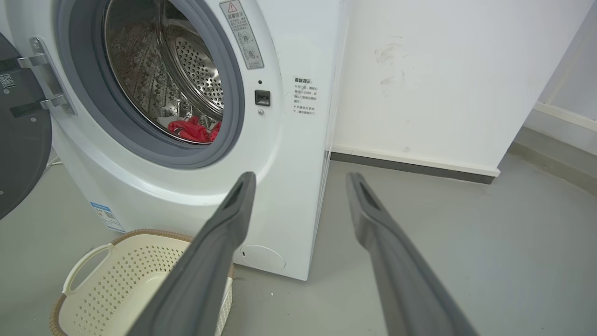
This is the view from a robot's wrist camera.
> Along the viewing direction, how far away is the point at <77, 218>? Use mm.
about 717 mm
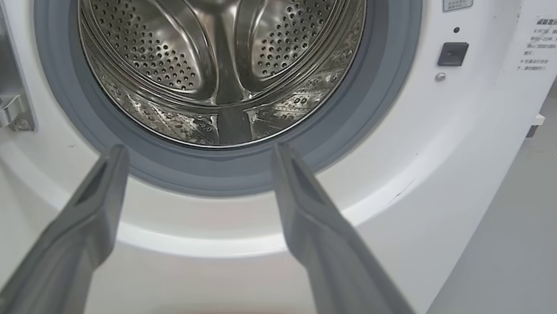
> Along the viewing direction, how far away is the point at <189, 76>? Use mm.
about 736 mm
